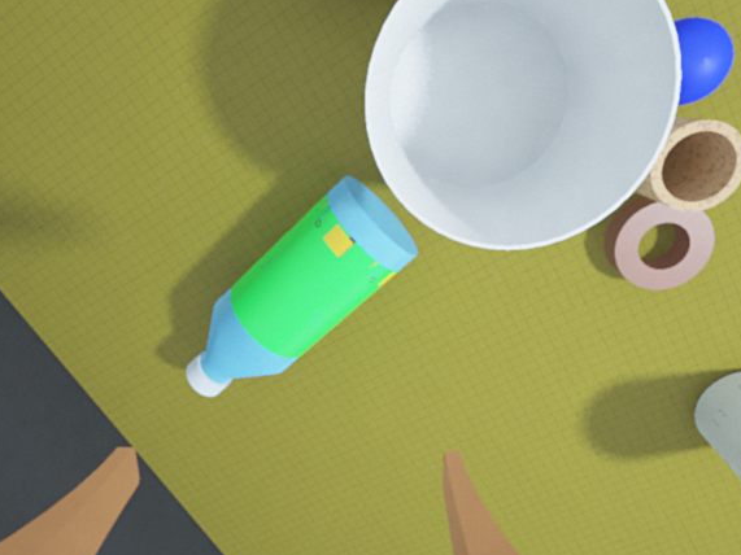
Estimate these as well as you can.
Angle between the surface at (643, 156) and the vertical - 2 deg
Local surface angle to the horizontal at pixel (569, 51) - 86 deg
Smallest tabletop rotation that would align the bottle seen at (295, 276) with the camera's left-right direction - 44 deg
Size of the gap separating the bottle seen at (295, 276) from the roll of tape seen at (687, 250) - 128 millimetres
